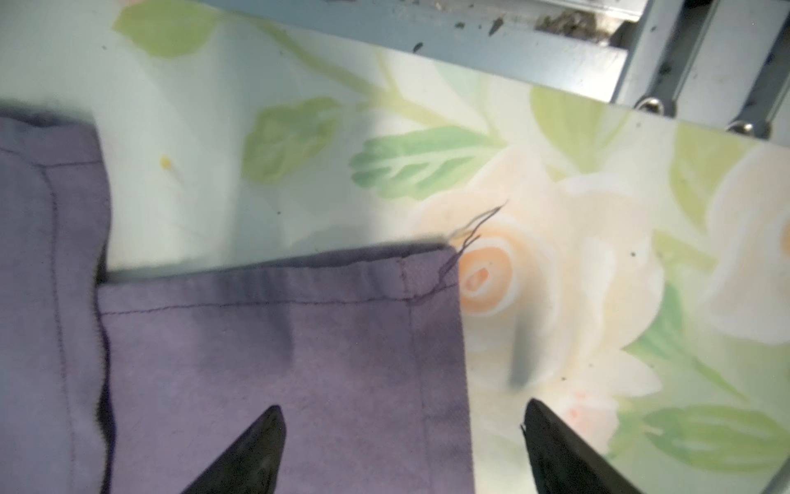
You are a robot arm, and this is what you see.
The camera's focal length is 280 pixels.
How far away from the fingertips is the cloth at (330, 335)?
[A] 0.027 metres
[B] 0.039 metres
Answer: B
